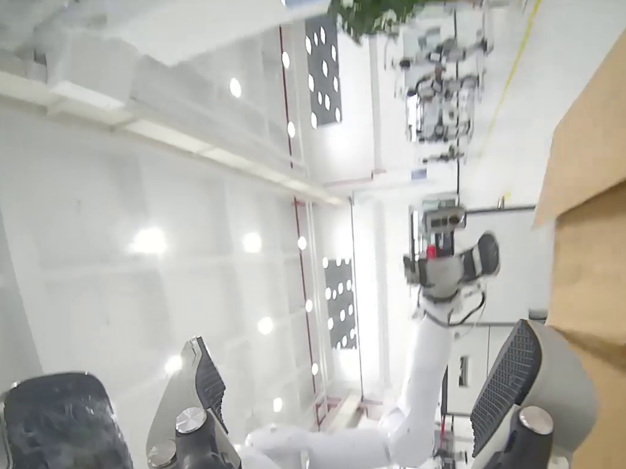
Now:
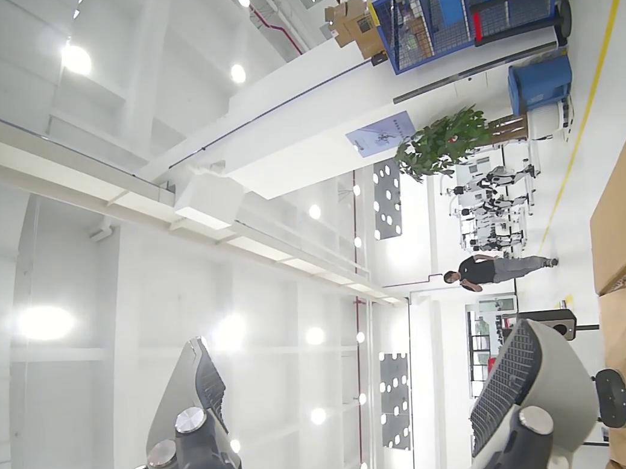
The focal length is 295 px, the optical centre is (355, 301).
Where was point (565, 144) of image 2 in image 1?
[522, 15]
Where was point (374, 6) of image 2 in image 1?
out of view
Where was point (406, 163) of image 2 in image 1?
[343, 17]
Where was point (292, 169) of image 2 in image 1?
[197, 24]
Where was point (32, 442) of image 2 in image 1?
out of view
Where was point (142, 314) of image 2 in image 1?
[38, 225]
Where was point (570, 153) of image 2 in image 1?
[525, 27]
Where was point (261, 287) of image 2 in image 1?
[181, 186]
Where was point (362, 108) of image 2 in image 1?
out of view
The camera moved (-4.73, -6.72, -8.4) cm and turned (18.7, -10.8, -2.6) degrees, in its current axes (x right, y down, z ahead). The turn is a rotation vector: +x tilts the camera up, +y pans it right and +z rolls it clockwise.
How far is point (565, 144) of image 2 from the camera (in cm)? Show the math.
Same point in image 1: (522, 15)
Lens distortion: too large to triangulate
Depth by eye ≈ 299.2 cm
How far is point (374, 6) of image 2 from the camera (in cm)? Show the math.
Same point in image 1: out of view, so can't triangulate
Depth by eye ≈ 245.0 cm
